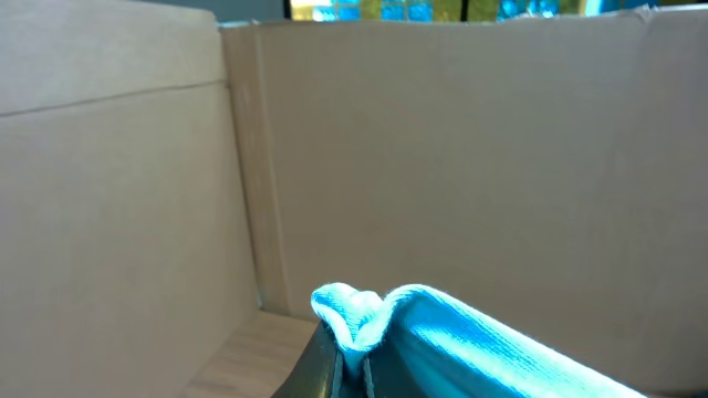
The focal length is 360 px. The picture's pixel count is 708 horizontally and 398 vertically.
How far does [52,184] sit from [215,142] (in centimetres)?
33.0

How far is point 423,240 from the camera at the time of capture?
2.606 feet

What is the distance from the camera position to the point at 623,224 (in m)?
0.650

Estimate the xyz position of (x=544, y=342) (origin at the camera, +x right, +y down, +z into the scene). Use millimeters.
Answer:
(434, 326, 818)

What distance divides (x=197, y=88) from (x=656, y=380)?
1153 mm

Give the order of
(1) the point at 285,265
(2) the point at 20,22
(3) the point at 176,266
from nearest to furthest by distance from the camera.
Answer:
(2) the point at 20,22
(3) the point at 176,266
(1) the point at 285,265

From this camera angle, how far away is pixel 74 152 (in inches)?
20.11

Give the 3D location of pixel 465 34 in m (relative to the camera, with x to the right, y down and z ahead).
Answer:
(0.181, -0.274, 0.591)

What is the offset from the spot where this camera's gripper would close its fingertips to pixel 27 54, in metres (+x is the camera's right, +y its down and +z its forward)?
(-0.408, -0.215, 0.348)

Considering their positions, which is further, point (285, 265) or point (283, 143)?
point (285, 265)

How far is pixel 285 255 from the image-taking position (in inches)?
37.25

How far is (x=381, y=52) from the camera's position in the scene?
0.647 meters

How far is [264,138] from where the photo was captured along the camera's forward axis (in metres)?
0.813

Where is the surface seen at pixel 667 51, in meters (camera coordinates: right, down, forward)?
(0.455, -0.217, 0.519)

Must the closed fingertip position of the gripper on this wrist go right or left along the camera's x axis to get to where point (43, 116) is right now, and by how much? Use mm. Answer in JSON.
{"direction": "left", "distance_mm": 410}

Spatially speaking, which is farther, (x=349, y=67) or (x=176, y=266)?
(x=176, y=266)

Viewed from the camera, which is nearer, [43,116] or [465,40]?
[43,116]

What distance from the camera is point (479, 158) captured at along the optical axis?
0.675 metres

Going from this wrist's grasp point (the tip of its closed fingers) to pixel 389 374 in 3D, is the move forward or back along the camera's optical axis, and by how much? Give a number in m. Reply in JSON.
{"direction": "back", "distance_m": 0.034}

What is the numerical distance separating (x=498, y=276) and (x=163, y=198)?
70.1cm

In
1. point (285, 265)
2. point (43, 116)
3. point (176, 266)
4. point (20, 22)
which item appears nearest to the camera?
point (20, 22)

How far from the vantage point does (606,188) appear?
0.629m

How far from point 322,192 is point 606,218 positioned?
1.856 ft

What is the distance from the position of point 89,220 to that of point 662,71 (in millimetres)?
895

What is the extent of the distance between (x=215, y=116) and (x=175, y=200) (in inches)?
7.87

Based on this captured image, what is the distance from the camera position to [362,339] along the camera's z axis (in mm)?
75

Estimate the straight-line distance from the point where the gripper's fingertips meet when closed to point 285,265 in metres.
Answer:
0.898
